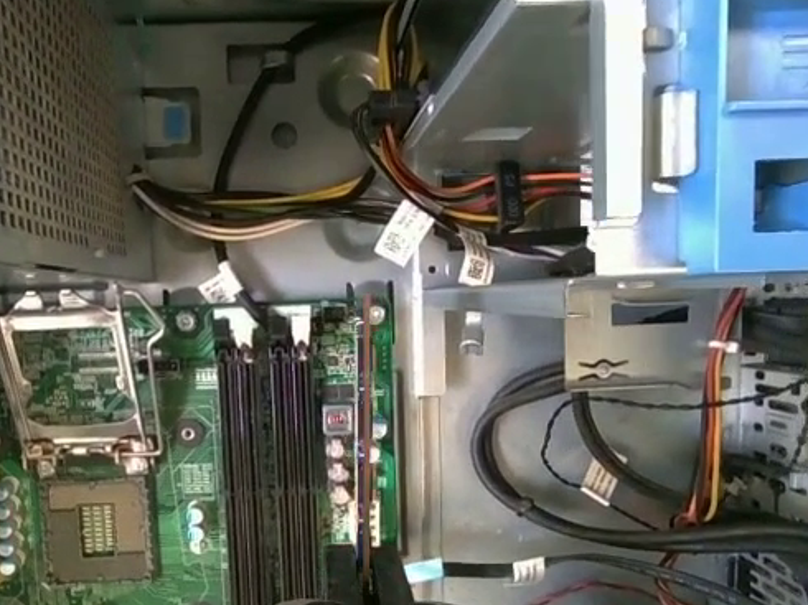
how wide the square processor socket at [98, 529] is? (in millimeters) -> approximately 40 millimeters
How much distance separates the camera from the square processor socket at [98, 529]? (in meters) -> approximately 0.255 meters
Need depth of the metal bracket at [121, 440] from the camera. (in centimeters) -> approximately 24.8 centimeters
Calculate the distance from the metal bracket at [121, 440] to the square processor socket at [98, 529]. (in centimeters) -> approximately 3.9 centimeters
